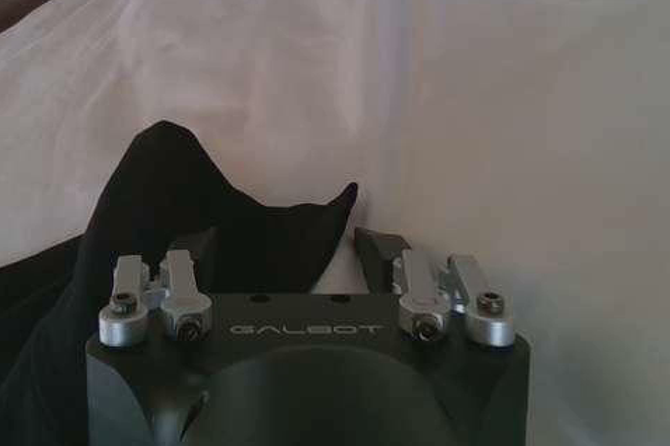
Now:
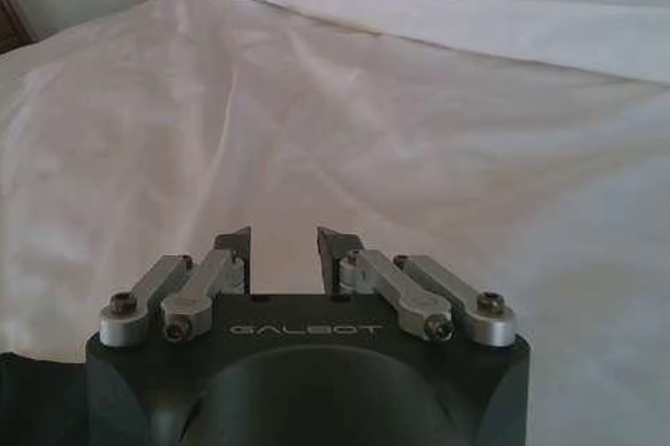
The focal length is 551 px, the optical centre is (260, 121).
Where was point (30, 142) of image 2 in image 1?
[144, 26]
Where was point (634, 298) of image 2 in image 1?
out of view
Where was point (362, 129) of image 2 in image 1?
out of view
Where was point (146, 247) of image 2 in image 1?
[301, 80]
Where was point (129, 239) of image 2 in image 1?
[279, 77]
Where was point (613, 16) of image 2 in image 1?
out of view
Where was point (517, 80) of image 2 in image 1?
out of view
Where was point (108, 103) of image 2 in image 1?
out of view
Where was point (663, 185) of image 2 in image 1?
out of view
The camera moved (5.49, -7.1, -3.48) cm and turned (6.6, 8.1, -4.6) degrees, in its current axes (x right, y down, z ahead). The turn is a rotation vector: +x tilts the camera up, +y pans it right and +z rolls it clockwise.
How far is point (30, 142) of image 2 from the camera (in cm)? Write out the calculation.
Match in image 1: (144, 26)
Lens distortion: small
Without the rotation = (144, 26) rotated by (-6.6, -8.1, 4.6) degrees = (68, 76)
Disparity in y = 76 − 142 = -66 px
Pixels from centre = 76 − 121 = -45 px
Depth = (focal length × move down − pixels from centre × move ahead) ÷ disparity = (551 × (-7.1) − (-45) × (-3.48)) ÷ (-66) = (-3912.1 − 156.6) ÷ (-66) = -4068.7 ÷ (-66) = 61.6 cm
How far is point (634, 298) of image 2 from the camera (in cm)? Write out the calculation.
Match in image 1: out of view, so can't triangulate
Estimated depth ≈ 20.7 cm
